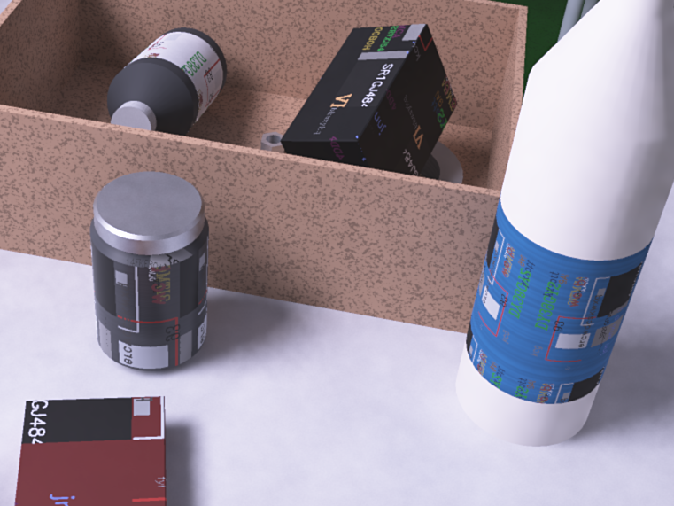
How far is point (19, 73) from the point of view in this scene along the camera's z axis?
83.5cm

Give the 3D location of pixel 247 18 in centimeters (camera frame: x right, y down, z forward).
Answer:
(-7.5, -19.7, 92.0)

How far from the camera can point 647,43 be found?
52.9 centimetres

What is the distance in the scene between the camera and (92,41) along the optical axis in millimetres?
958

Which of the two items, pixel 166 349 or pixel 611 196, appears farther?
pixel 166 349

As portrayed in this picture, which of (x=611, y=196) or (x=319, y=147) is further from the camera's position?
(x=319, y=147)

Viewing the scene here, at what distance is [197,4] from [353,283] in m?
0.313

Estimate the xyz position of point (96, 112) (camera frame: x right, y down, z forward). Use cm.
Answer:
(-20.0, -11.8, 91.7)

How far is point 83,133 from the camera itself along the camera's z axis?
2.309ft

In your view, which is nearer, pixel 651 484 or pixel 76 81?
pixel 651 484

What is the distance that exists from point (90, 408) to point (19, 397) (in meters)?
0.065

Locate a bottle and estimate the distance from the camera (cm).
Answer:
(168, 83), 80.9 cm

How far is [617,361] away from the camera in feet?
2.476

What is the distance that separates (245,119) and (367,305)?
0.810 ft

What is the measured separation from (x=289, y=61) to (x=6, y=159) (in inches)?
11.62

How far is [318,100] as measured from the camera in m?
0.780

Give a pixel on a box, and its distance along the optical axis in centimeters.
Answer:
[376,103], 75.0 centimeters

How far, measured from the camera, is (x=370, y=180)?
2.267ft

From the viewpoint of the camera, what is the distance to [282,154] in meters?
0.695

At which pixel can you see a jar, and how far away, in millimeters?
[150,269], 644 millimeters

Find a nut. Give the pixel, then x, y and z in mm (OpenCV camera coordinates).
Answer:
[272, 142], at (-53, -91, 902)
